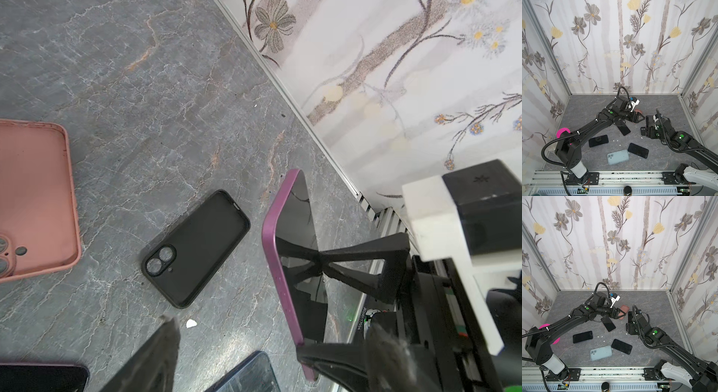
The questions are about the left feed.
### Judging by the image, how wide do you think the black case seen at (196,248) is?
Approx. 7.7 centimetres

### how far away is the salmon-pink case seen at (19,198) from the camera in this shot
Approx. 24.0 centimetres

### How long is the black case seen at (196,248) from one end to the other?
Approx. 15.1 centimetres

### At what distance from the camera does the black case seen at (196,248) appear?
Approx. 32.6 centimetres

